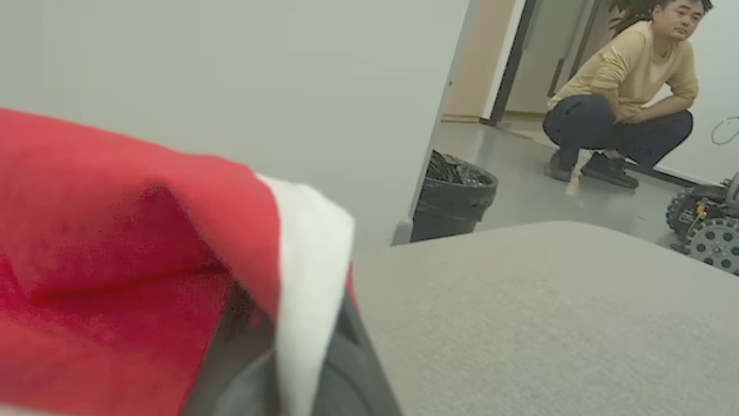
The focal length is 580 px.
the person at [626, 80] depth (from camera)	2.92 m
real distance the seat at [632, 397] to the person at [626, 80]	2.80 m
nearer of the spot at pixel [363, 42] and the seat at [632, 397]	the seat at [632, 397]
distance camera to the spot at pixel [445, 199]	1.21 m
